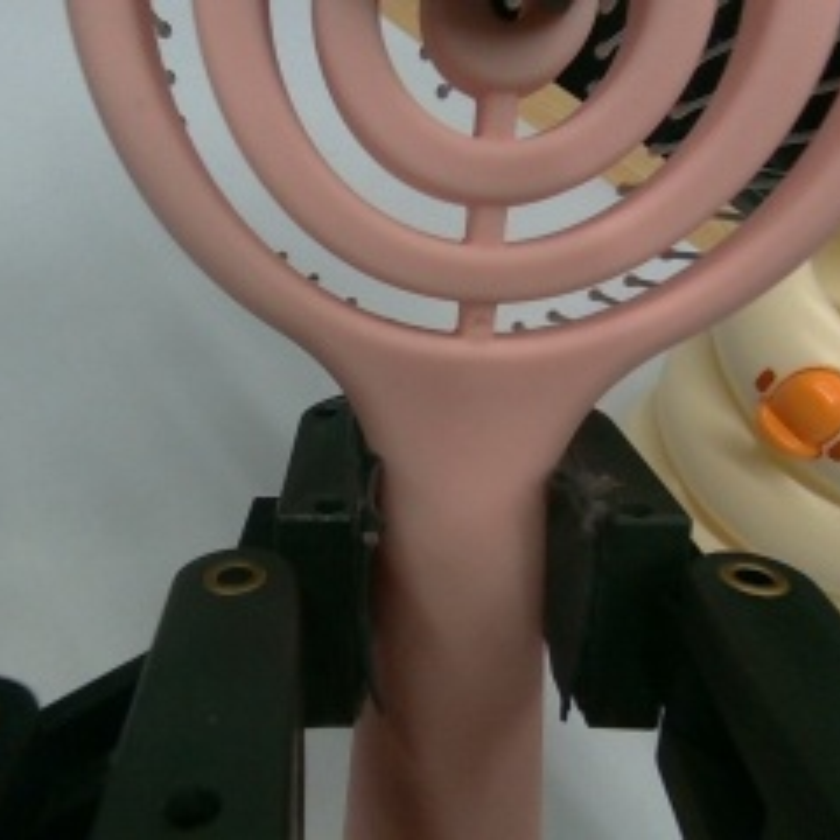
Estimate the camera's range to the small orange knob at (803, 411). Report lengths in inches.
6.7 in
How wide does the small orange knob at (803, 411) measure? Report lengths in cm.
2.0 cm
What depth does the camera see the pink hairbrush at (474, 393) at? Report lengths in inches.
3.0 in
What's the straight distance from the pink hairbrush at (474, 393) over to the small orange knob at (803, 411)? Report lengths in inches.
5.1 in
